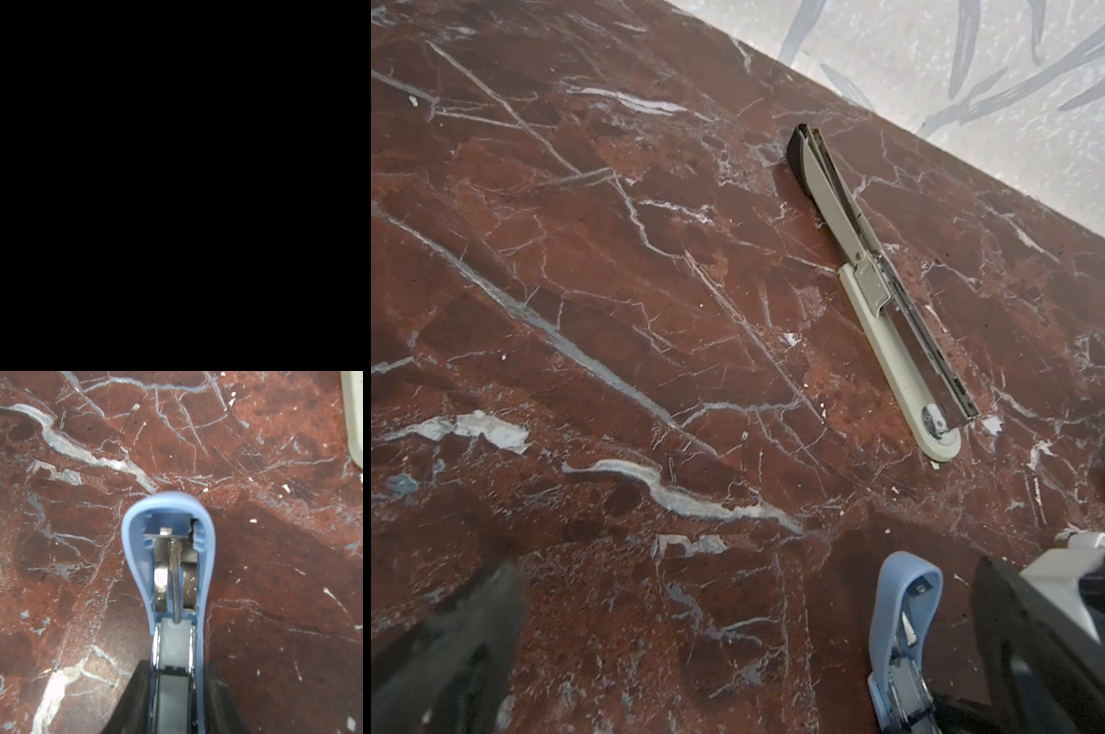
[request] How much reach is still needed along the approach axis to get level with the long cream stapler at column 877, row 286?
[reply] around 25.6 centimetres
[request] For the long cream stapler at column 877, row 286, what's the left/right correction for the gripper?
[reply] right 10.4 centimetres
